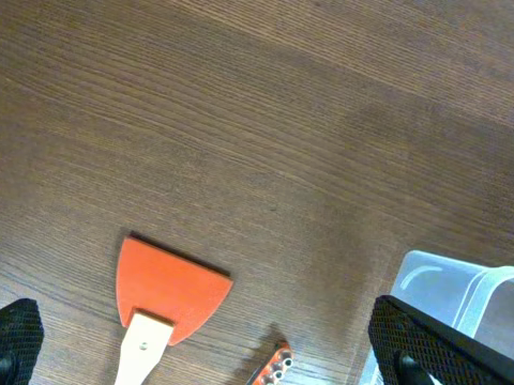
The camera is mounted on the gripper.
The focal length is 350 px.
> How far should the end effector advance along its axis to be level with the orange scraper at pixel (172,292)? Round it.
0.15 meters
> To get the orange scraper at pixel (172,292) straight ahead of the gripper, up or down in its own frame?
Down
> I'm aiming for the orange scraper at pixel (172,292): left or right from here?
Left
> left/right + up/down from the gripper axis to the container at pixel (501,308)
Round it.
Right 0.26 meters, down 0.15 meters
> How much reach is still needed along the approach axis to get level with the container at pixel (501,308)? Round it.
0.16 meters
